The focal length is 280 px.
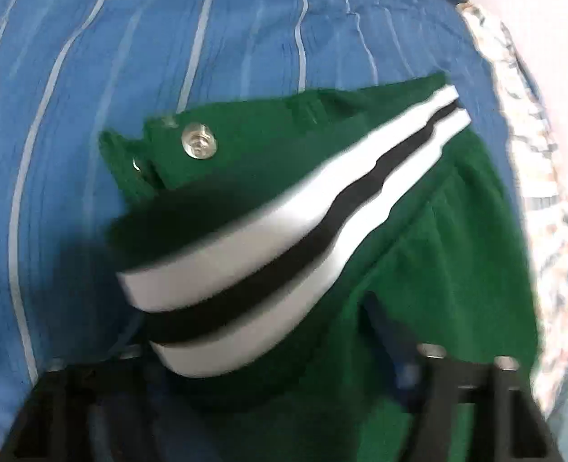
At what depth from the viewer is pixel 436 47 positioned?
26.8 centimetres

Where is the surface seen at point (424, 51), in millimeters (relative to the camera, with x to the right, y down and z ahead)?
(167, -208, 245)

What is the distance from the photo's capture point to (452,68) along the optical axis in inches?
10.95

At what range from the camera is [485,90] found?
0.336 metres

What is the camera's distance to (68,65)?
13.7cm

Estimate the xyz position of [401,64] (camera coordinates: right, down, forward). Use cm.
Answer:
(11.1, -15.4, 20.9)

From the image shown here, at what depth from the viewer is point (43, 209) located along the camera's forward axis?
0.134 metres

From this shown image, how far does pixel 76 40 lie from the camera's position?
0.137m

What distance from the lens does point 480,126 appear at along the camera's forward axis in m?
0.285

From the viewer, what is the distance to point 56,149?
0.451 feet

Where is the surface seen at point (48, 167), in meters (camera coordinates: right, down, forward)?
(-0.161, -0.041, 0.135)

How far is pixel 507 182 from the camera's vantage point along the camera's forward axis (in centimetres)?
31.5
